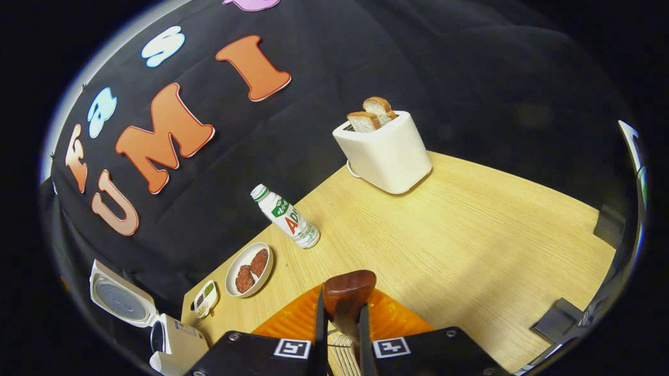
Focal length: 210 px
camera range to pixel [271, 282] ... 41.9 cm
pixel [181, 135] camera depth ... 52.3 cm
depth at pixel [481, 298] ... 16.2 cm
estimated depth of pixel [286, 88] ... 60.5 cm
depth of pixel [228, 238] ... 72.8 cm
pixel [274, 275] distance to camera ... 43.6 cm
